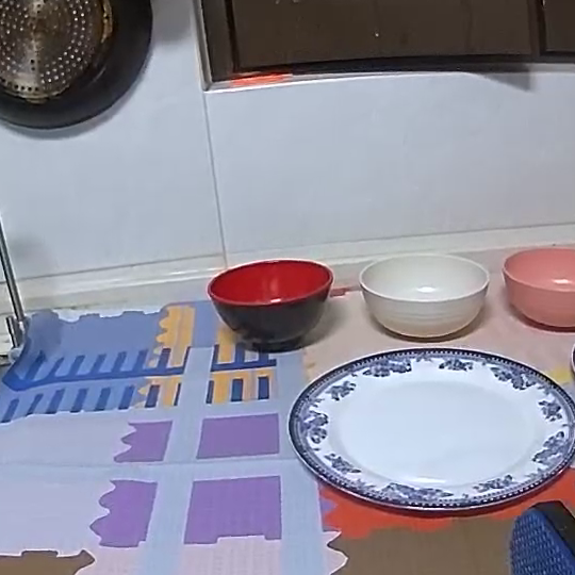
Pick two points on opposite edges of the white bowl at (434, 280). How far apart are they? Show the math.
Actual size ≈ 11.0 cm
Opposite edges: (364, 296), (485, 296)
Apparent size = 485 - 364 = 121 px
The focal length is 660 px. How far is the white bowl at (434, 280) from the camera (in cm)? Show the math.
Depth = focal length * actual size / apparent size = 660 * 11.0 / 121 = 60.0 cm
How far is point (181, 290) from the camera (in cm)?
72.9
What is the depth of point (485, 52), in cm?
60.2
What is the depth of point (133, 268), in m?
0.733
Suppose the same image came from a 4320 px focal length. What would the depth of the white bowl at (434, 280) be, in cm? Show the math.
Depth = focal length * actual size / apparent size = 4320 * 11.0 / 121 = 392.7 cm
